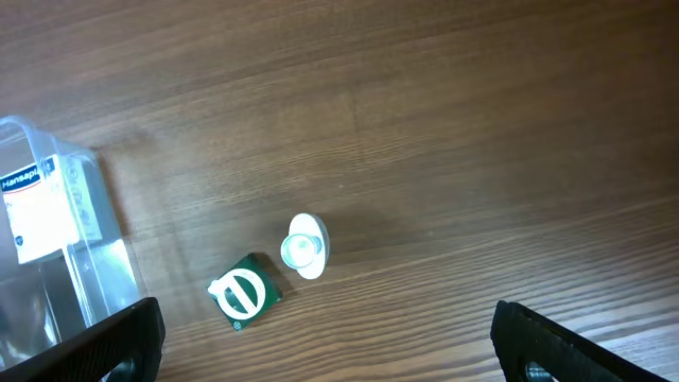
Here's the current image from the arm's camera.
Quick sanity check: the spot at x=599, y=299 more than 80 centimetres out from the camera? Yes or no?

No.

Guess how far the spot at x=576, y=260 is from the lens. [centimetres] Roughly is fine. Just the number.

40

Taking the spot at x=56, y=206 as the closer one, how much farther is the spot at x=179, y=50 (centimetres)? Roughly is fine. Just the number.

6

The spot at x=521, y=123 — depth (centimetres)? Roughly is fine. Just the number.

41

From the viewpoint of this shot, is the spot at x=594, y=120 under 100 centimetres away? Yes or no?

Yes.

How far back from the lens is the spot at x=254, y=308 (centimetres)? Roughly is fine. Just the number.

38

